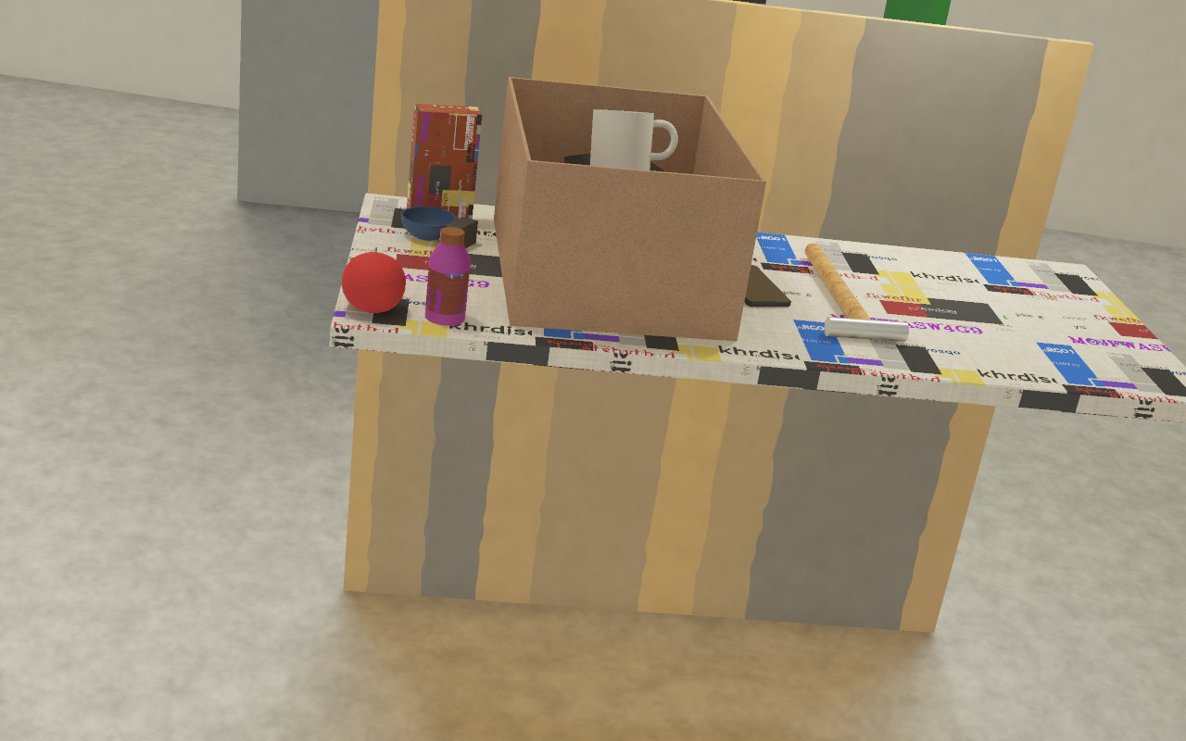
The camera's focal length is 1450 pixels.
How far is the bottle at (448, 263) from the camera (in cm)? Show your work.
Real size ≈ 12.4 cm
Edge pixels: (444, 324), (452, 227)
Size in the image = √((452 − 444)² + (324 − 227)²) = 97 px
Depth = focal length × real size ÷ size in the image = 1450 × 12.4 ÷ 97 = 185.4 cm
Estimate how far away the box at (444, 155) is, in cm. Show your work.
Real size ≈ 15.1 cm
Edge pixels: (440, 207), (448, 106)
Size in the image = √((448 − 440)² + (207 − 106)²) = 101 px
Depth = focal length × real size ÷ size in the image = 1450 × 15.1 ÷ 101 = 216.8 cm
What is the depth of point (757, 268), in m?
2.14
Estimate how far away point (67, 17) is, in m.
5.52
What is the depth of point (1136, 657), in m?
2.96
